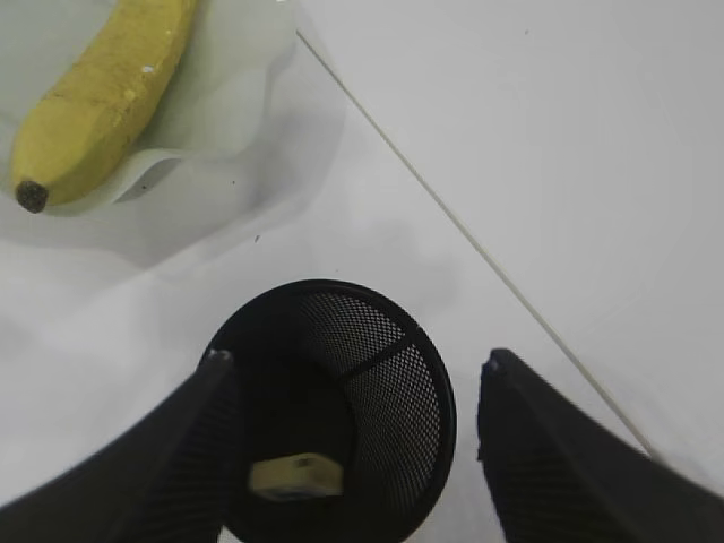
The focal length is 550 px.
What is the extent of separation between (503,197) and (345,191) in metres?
0.107

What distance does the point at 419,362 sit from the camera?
19.5cm

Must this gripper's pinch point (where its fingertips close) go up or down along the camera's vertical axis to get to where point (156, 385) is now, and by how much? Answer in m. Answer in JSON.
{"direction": "down", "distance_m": 0.036}

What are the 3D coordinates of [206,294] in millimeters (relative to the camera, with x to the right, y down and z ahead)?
(-78, 22, 275)

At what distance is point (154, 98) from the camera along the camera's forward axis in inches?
10.60

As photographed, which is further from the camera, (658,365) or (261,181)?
(658,365)

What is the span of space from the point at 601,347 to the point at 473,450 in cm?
10.9

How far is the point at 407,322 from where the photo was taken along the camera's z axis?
18.8 centimetres

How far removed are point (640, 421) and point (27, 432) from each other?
0.314 metres

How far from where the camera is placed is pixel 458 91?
1.250ft

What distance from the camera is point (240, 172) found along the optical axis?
1.006 ft

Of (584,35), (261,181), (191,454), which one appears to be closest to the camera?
(191,454)

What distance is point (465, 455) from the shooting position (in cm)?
28.5

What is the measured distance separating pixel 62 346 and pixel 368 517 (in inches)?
6.17

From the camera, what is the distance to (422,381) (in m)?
0.195

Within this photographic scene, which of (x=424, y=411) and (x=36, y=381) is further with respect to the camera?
(x=36, y=381)

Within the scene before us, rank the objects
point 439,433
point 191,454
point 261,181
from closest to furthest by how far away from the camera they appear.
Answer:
point 191,454
point 439,433
point 261,181

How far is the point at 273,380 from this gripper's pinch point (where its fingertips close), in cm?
14.6

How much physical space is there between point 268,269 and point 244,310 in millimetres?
120

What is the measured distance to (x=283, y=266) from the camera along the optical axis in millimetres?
293

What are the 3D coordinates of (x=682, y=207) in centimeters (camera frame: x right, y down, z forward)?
(22.9, -3.1, 40.3)

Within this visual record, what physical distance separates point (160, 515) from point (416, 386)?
13.5 centimetres

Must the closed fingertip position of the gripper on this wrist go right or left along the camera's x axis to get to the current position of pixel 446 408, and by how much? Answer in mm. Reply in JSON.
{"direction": "right", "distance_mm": 28}

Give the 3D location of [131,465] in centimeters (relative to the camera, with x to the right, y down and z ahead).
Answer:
(-3.2, 2.9, 7.6)

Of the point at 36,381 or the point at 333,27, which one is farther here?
the point at 333,27

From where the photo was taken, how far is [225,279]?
280 mm

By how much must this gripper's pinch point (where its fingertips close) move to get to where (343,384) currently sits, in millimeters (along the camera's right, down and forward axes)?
(-9, 37, 138)
